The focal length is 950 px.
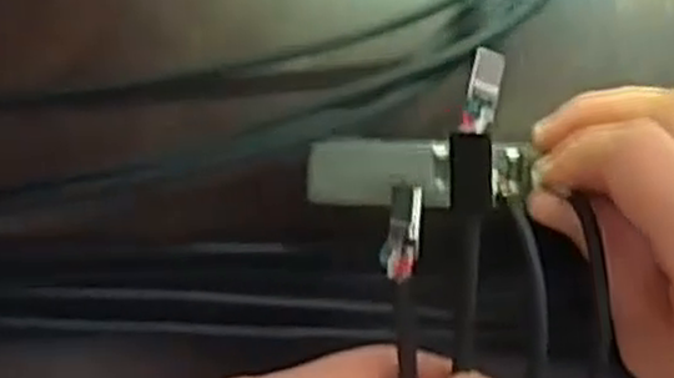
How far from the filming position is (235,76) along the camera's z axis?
0.288 meters

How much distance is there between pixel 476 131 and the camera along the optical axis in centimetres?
21.4

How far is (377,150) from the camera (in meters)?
0.273

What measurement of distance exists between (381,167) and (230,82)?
54 mm

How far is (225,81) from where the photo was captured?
0.289 m

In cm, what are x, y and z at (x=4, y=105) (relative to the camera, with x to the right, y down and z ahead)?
(-9.3, -2.4, 27.9)

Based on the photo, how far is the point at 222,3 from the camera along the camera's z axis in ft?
0.943

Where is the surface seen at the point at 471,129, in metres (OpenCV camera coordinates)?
(0.031, -0.014, 0.215)

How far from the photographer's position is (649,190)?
225 millimetres

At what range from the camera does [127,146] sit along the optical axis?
286mm

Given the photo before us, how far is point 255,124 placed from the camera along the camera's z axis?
0.944 feet

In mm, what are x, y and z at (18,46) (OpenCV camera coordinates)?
(-90, -40, 279)

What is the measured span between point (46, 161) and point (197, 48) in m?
0.054

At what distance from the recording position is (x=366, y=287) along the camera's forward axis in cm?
28.4
